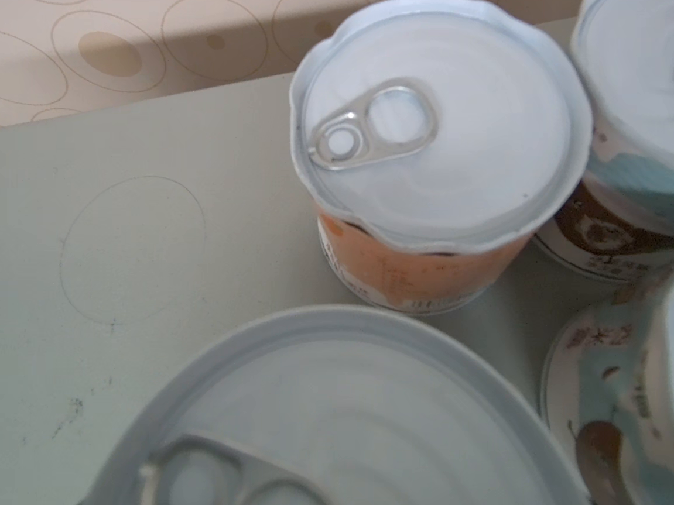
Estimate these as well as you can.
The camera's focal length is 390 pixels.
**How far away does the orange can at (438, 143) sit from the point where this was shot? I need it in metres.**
It's 0.095 m away.

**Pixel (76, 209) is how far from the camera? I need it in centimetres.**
I'd say 16.8 cm.

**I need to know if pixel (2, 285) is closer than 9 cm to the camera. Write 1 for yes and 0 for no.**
0

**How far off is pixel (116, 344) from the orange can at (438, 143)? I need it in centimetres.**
It comes to 13.1 cm.

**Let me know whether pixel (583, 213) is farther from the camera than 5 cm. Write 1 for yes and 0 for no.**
1

